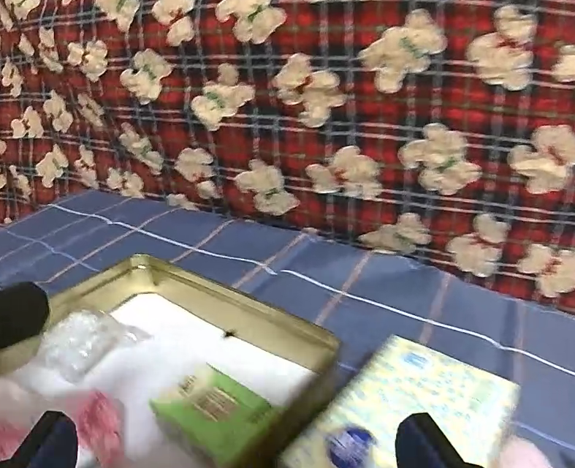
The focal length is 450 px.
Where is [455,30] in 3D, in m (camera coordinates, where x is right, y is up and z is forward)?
(0.152, 0.184, 0.353)

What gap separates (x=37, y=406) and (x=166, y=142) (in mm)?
398

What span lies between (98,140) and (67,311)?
380 millimetres

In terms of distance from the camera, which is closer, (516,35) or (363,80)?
(516,35)

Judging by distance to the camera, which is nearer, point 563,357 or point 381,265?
point 563,357

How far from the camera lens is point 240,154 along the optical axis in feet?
1.651

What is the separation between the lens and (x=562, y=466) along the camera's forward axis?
23.8 cm

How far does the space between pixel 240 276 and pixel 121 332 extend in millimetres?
137

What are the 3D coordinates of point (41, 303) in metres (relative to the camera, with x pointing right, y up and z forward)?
(-0.079, -0.021, 0.127)

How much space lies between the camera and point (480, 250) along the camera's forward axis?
0.444 metres

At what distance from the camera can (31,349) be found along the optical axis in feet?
0.943

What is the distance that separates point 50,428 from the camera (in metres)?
0.086

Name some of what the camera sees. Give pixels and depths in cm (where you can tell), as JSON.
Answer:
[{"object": "tissue pack", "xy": [405, 412]}, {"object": "red bear-print quilt", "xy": [375, 9], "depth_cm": 37.2}]

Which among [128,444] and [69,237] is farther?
[69,237]

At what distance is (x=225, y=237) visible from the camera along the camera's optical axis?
0.511 meters

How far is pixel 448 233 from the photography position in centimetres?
44.8

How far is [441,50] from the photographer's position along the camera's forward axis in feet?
1.200

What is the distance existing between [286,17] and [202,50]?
0.348 feet
